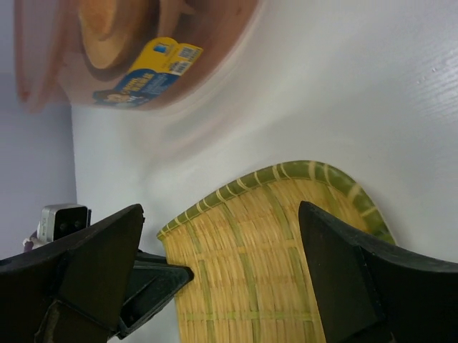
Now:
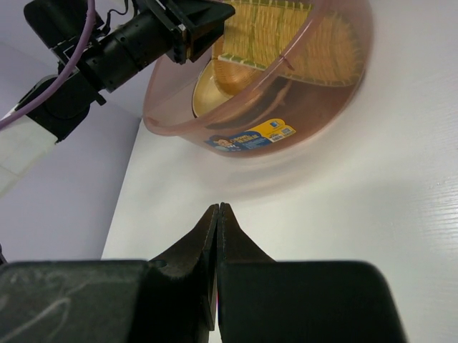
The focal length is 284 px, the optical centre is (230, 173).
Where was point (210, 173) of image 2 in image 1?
[141, 137]
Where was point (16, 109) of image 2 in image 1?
moved
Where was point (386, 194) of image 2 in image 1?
[349, 108]
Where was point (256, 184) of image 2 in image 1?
[187, 138]
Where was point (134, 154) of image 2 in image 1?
[75, 135]
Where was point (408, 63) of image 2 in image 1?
out of view
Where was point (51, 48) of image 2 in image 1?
moved
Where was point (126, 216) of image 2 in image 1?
hidden
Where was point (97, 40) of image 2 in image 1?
moved
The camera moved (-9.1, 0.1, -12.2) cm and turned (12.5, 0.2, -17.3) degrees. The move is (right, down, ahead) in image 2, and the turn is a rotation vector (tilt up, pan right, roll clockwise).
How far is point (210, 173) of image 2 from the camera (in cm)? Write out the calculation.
Same point in image 1: (141, 137)
Lens distortion: small
With the camera's turn undone = (141, 137) rotated by (-12.5, -0.2, 17.3) degrees = (146, 174)
Shift in x = 146 − 210 = -64 px
Pixels from centre = 146 − 230 = -84 px
Depth = (focal length × move right − pixels from centre × move ahead) / shift = (284 × (-9.1) − (-84) × (-12.2)) / (-64) = (-2584.4 − 1024.8) / (-64) = -3609.2 / (-64) = 56.4 cm
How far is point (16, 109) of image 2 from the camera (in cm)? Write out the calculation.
Same point in image 1: it moved, so can't triangulate
Depth by eye ≈ 30.2 cm
